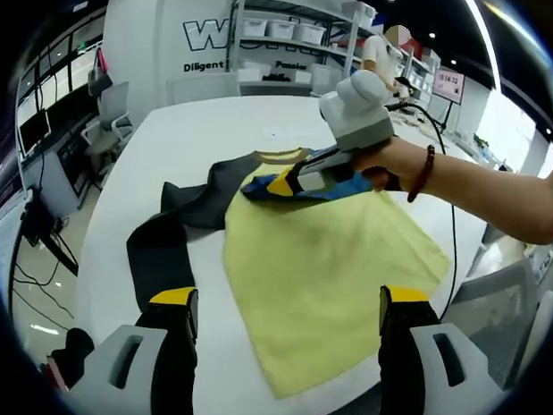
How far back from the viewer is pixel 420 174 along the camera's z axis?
15.5 cm

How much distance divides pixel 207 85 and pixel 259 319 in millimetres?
1162

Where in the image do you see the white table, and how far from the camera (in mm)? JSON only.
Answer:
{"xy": [216, 134], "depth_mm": 513}

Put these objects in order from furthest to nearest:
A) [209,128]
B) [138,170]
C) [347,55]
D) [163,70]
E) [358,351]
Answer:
1. [347,55]
2. [163,70]
3. [209,128]
4. [138,170]
5. [358,351]

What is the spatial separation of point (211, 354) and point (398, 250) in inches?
12.19

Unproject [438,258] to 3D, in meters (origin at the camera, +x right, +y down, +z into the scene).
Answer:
(0.302, 0.098, 0.249)

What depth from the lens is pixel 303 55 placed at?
2230 millimetres

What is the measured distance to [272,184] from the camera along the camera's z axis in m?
0.255

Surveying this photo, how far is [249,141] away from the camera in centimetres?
49.0

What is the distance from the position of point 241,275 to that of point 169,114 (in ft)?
2.657

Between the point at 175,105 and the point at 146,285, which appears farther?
the point at 175,105

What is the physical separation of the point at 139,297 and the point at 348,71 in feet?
9.550

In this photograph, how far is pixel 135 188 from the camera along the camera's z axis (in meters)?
0.321

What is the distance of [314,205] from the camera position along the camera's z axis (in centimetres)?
32.3

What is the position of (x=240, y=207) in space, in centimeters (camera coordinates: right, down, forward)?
(-5.8, -0.1, 30.5)

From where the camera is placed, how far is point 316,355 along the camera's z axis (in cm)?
15.6

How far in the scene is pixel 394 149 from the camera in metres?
0.162

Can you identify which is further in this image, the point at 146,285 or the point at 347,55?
the point at 347,55
